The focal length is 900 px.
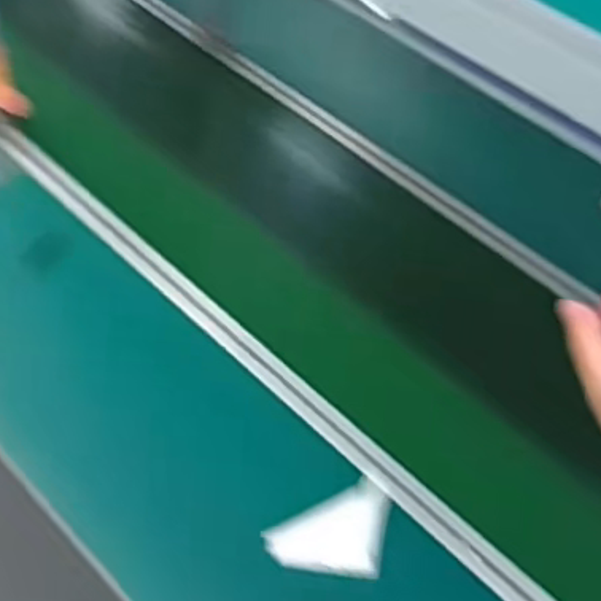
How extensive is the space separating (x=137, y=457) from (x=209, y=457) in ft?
0.294

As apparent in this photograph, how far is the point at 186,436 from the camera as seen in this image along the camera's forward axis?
41.75 inches

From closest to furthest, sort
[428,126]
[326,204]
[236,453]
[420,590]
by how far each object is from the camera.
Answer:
[420,590] < [236,453] < [326,204] < [428,126]

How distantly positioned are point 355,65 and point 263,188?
1.647 feet

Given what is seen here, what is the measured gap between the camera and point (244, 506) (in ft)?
3.373

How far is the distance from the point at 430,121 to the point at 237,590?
4.624ft

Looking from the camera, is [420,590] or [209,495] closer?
[420,590]

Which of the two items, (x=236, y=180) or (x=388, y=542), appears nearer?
(x=388, y=542)

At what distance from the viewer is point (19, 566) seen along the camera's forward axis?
1841 millimetres

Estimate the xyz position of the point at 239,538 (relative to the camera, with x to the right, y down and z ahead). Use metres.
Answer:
(-0.072, 0.278, 1.025)

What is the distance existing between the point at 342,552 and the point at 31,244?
2.013ft

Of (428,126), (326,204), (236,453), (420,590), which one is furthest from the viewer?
(428,126)

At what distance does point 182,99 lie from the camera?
189.1 centimetres

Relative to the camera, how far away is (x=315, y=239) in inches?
71.59

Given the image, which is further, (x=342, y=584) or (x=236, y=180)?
(x=236, y=180)

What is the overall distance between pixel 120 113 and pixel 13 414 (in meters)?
0.987

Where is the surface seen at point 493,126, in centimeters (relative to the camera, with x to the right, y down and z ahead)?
(43.0, -37.7, 210.1)

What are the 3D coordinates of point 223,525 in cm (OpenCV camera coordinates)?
(-9.2, 26.5, 103.2)

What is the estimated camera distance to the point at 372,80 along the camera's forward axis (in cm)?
218.9

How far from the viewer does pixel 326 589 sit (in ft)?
3.193

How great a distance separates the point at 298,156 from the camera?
1.791 meters

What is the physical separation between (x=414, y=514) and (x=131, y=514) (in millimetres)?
348

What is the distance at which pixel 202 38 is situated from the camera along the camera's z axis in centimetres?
174.5
